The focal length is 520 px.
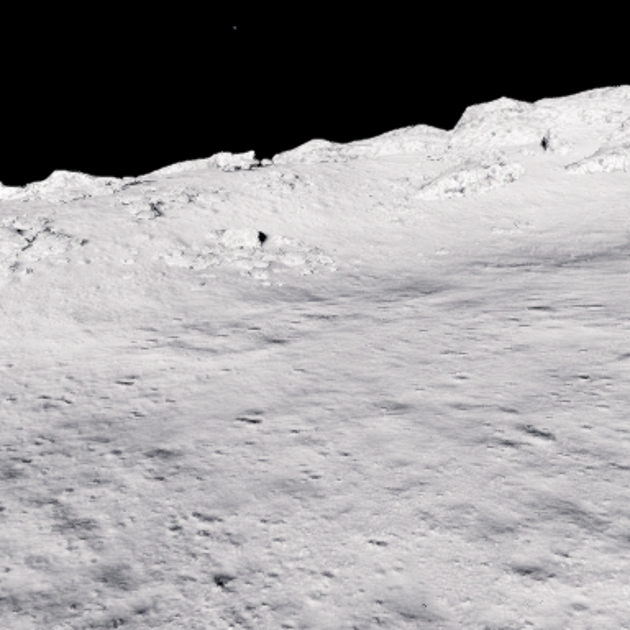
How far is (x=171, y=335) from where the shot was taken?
81.6ft

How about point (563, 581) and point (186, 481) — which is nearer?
point (563, 581)

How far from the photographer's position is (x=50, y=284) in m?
30.8

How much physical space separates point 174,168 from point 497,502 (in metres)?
54.0

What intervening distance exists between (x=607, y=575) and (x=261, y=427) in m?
9.31

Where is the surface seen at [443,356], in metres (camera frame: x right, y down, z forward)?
(4.66, 1.47, 18.46)

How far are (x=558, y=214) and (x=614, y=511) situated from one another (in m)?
35.9

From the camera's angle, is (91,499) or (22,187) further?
(22,187)

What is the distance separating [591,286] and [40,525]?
23.3m

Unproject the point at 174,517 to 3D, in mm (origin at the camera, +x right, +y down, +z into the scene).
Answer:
(-2988, 4390, 11967)

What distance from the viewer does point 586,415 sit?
13.8m

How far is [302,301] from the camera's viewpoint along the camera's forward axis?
2788cm

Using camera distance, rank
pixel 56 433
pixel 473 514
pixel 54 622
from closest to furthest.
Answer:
pixel 54 622
pixel 473 514
pixel 56 433

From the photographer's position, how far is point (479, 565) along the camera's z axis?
963 centimetres

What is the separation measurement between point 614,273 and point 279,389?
19.1m

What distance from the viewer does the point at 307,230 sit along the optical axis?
39501 millimetres

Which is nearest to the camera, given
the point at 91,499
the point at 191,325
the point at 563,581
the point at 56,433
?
the point at 563,581

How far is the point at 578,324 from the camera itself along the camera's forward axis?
771 inches

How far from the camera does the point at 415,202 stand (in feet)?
148

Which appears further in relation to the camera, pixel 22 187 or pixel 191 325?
pixel 22 187

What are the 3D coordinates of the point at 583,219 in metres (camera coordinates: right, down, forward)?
(21.30, -7.65, 39.37)

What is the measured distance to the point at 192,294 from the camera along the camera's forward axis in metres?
29.7

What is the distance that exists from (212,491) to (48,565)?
3.37 metres
